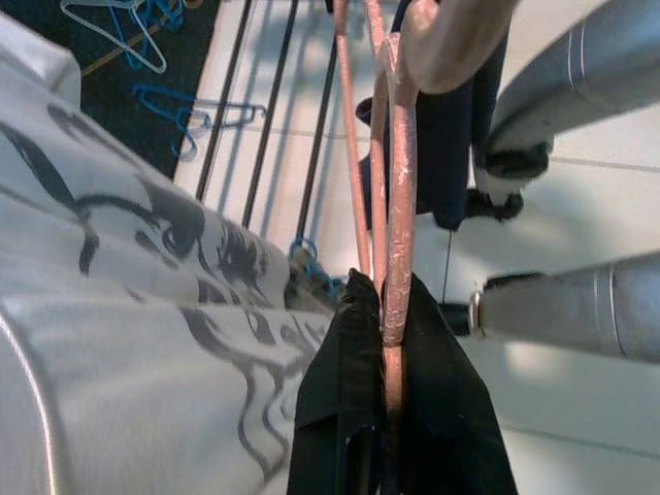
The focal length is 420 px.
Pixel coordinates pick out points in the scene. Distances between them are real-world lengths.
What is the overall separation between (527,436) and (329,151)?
0.702 m

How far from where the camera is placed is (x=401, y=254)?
2.89 inches

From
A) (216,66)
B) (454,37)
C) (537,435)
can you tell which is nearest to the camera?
(454,37)

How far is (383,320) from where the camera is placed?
76mm

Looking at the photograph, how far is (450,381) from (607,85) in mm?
414

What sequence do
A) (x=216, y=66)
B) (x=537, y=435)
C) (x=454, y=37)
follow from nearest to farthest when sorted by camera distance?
1. (x=454, y=37)
2. (x=537, y=435)
3. (x=216, y=66)

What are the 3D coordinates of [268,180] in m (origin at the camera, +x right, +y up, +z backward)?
(-0.143, 0.147, -0.927)

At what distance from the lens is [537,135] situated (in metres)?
0.488

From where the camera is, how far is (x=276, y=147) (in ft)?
3.109

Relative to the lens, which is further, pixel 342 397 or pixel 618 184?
pixel 618 184

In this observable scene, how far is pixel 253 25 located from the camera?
1.039 meters

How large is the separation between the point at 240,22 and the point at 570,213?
89.9 centimetres

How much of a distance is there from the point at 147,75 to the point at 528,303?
38.25 inches

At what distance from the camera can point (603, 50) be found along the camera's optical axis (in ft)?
1.167

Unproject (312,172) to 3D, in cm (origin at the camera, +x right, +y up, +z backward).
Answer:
(-4.4, 16.6, -92.8)

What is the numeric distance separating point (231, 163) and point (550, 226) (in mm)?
698

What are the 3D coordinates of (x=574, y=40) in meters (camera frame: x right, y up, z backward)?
(0.226, 0.193, -0.385)

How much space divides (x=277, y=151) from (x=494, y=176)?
1.694 ft

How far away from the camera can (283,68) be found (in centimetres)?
100.1

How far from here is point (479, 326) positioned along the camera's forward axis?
606mm

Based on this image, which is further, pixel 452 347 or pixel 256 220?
pixel 256 220

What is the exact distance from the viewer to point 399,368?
7.0 centimetres

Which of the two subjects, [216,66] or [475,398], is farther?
[216,66]
